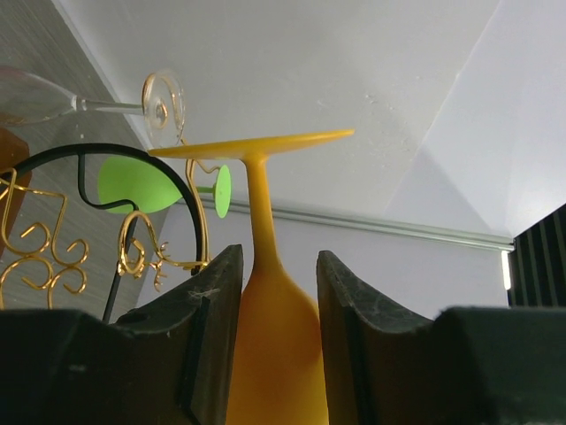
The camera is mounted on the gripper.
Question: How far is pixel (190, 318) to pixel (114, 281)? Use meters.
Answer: Roughly 0.321m.

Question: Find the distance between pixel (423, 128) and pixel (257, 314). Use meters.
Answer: Roughly 0.584m.

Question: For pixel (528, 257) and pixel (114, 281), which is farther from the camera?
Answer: Pixel (528, 257).

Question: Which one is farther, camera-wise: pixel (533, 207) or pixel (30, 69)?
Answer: Pixel (533, 207).

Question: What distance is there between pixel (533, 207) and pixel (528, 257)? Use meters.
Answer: Roughly 2.228m.

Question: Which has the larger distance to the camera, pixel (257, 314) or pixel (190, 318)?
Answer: Pixel (257, 314).

